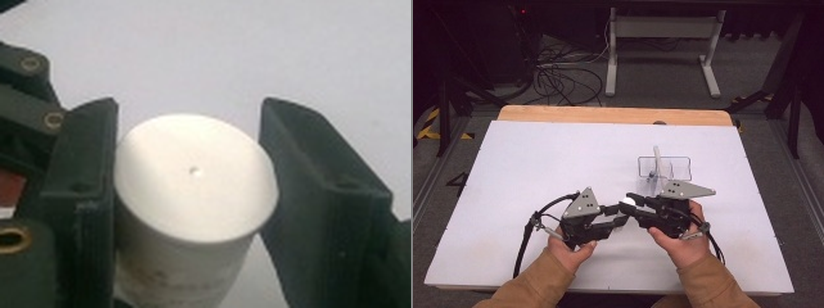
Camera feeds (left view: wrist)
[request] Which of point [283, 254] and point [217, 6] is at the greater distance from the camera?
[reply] point [217, 6]
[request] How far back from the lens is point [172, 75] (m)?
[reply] 0.371 m
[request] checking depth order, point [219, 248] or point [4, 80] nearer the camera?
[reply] point [219, 248]
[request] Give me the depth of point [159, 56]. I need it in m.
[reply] 0.390 m
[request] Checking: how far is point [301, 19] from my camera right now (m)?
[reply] 0.391 m
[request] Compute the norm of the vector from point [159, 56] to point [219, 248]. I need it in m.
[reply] 0.319 m
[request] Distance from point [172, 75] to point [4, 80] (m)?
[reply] 0.228 m
